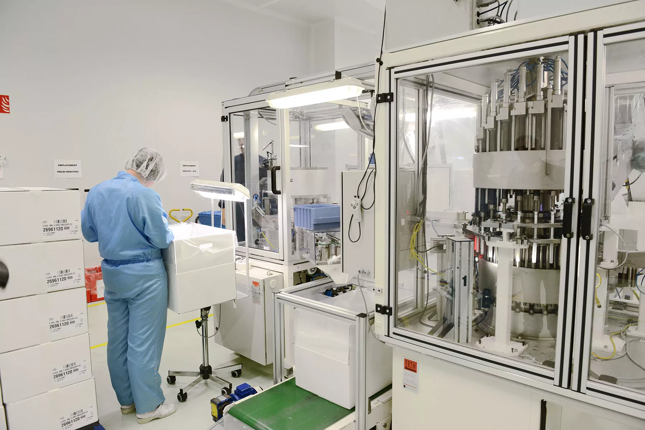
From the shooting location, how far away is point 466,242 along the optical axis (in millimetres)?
1614

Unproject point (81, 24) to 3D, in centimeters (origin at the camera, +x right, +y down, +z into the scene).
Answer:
(-217, -171, 366)

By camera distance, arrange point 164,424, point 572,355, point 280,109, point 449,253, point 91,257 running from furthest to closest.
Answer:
point 91,257 > point 280,109 > point 164,424 > point 449,253 > point 572,355

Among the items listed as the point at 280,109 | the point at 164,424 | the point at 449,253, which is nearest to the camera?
the point at 449,253

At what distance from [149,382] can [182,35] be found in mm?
3513

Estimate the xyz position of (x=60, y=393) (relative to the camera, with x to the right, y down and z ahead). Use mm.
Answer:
(-1245, 850, 1940)

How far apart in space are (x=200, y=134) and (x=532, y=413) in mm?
4108

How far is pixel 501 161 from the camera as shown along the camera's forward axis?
154 centimetres

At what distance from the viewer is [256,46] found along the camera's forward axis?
507 cm

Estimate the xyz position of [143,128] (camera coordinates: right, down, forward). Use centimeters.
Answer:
(-180, -87, 411)

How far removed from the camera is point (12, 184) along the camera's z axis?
3418 millimetres

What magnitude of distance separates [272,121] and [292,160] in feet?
1.05

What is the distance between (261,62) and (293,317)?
3880mm

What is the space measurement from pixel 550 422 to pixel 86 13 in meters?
4.49

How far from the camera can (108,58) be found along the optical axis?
12.6 ft

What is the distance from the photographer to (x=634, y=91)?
4.53ft

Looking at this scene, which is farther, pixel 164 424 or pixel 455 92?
pixel 164 424

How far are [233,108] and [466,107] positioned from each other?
6.36 feet

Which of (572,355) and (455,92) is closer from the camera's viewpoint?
(572,355)

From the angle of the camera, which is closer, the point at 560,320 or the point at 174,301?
the point at 560,320

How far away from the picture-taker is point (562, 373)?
1271mm

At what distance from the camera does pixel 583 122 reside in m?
1.18

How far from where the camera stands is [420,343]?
1.62 m
